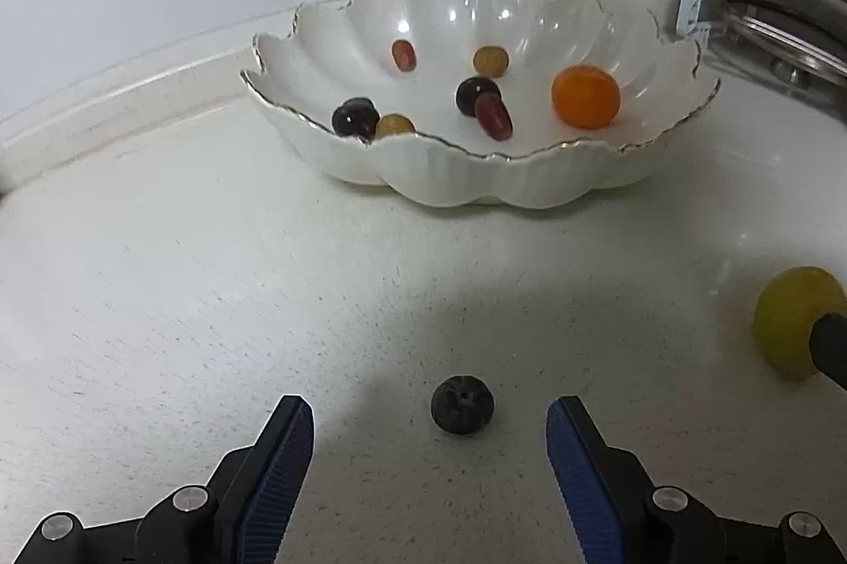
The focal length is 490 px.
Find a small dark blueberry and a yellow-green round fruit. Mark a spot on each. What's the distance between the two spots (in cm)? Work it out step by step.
Small dark blueberry: at (463, 406), depth ≈ 16.8 cm
Yellow-green round fruit: at (795, 317), depth ≈ 15.9 cm
Offset across the image ≈ 14.2 cm
Depth offset = 16.8 - 15.9 = 0.9 cm
Straight-line distance = sqrt(offset across the image^2 + depth offset^2) = sqrt(14.2^2 + 0.9^2) = 14.2 cm
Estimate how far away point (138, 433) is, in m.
0.174
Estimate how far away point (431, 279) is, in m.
0.226
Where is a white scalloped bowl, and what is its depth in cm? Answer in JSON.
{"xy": [514, 187], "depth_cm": 20.4}
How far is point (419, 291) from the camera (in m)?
0.221
